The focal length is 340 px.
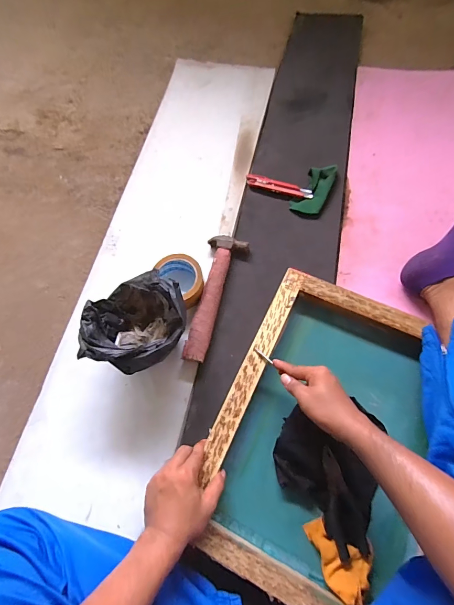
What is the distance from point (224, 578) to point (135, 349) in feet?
1.180

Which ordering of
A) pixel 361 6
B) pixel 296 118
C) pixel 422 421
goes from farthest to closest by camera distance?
pixel 361 6, pixel 296 118, pixel 422 421

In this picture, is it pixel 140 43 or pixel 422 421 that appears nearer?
pixel 422 421

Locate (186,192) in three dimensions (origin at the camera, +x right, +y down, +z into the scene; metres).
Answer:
(-0.091, -0.246, 0.771)

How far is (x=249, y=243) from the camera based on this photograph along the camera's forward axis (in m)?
0.714

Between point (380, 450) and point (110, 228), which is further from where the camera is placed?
point (110, 228)

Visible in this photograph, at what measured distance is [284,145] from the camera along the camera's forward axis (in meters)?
0.769

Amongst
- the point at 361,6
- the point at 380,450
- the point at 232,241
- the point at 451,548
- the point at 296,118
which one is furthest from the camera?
the point at 361,6

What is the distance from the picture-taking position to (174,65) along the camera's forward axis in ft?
2.957

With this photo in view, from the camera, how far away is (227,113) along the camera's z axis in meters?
0.827

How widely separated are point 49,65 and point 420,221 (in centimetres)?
101.4

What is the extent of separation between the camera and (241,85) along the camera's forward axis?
2.802 ft

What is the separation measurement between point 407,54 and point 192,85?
561 millimetres

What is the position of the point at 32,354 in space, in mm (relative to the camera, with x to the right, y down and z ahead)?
(-380, 101, 670)

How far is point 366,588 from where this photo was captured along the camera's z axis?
1.529 ft

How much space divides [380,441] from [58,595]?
16.70 inches

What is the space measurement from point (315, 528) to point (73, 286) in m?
0.617

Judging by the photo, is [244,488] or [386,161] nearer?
[244,488]

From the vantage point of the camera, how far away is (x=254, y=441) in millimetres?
570

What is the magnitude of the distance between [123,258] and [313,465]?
530 mm

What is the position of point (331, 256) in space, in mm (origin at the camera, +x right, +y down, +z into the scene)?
(209, -92, 686)

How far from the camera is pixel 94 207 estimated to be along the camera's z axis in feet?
2.572

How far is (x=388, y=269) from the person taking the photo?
661 millimetres
